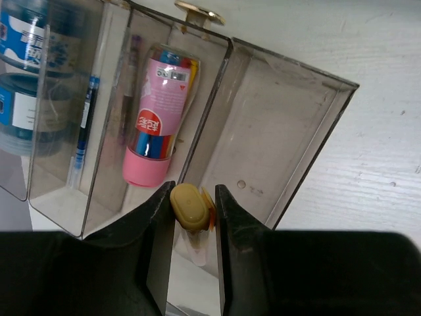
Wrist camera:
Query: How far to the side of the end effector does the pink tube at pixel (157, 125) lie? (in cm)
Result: Left 3.5 centimetres.
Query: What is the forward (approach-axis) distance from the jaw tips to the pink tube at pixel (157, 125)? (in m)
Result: 0.080 metres.
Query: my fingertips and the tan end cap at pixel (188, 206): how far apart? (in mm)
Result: 28 millimetres.
